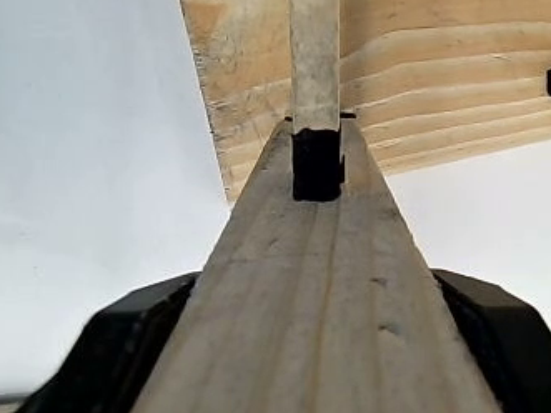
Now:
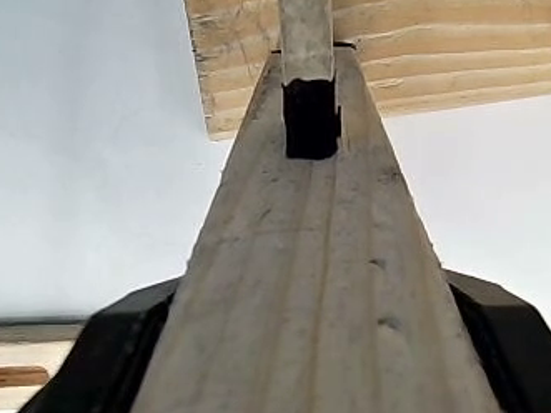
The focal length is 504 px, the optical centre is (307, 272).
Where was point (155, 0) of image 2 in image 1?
[176, 102]
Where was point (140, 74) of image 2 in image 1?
[166, 162]
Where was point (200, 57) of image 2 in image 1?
[217, 137]
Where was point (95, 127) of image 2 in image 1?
[129, 209]
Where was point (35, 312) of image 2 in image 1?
hidden
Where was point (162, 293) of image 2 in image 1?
on the gripper
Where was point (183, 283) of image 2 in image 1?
on the gripper
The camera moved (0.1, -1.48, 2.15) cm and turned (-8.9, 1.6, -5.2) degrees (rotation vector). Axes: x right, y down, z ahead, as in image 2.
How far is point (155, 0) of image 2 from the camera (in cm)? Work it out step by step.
In image 1: (176, 102)
Lens distortion: small
Without the rotation = (176, 102) rotated by (8.9, -1.6, 5.2) degrees = (172, -6)
Parallax in x = 172 - 155 = 17 px
Pixels from centre = 172 - 307 = -135 px
Depth = (focal length · move right - pixels from centre · move ahead) / parallax = (504 · 0.1 - (-135) · 2.15) / 17 = (50.4 - (-290.25)) / 17 = 340.65 / 17 = 20.0 cm
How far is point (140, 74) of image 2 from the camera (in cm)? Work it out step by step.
In image 1: (166, 162)
Lens distortion: small
Without the rotation = (166, 162) rotated by (8.9, -1.6, 5.2) degrees = (158, 61)
Parallax in x = 158 - 140 = 18 px
Pixels from centre = 158 - 307 = -149 px
Depth = (focal length · move right - pixels from centre · move ahead) / parallax = (504 · 0.1 - (-149) · 2.15) / 18 = (50.4 - (-320.35)) / 18 = 370.75 / 18 = 20.6 cm
